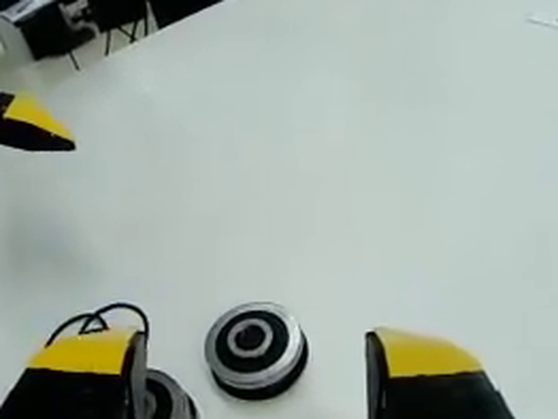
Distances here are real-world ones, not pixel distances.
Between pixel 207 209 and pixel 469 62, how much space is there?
246 millimetres

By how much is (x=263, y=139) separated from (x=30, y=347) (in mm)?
215

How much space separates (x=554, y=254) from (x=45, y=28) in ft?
13.247

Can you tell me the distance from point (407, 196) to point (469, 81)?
0.137 m

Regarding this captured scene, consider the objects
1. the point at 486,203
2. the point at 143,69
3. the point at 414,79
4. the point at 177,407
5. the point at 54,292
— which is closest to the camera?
the point at 177,407

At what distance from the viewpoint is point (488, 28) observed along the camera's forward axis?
14.93 inches

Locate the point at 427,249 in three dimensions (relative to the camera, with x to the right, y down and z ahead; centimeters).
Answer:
(7.4, 2.2, 22.0)

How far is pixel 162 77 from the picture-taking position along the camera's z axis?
1.539 ft

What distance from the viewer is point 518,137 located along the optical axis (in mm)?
260

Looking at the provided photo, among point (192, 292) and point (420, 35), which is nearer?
point (192, 292)

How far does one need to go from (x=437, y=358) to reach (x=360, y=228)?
0.495 ft

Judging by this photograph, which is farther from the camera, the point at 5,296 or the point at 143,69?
the point at 143,69

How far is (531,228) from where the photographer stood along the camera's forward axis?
20.8cm

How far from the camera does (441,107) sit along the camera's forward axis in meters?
0.305

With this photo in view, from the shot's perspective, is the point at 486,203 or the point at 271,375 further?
the point at 486,203

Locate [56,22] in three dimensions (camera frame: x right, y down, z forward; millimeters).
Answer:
(-1903, -1542, 3260)

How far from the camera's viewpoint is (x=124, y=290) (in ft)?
0.806

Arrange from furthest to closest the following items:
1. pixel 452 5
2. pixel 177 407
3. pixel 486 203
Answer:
pixel 452 5
pixel 486 203
pixel 177 407

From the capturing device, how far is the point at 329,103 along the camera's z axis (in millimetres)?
347

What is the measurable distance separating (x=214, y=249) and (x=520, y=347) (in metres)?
0.169

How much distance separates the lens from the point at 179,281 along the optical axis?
243 mm

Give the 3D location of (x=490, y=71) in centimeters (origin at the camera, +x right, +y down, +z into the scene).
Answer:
(17.3, -10.4, 32.3)

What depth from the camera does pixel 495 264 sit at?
20.0 cm
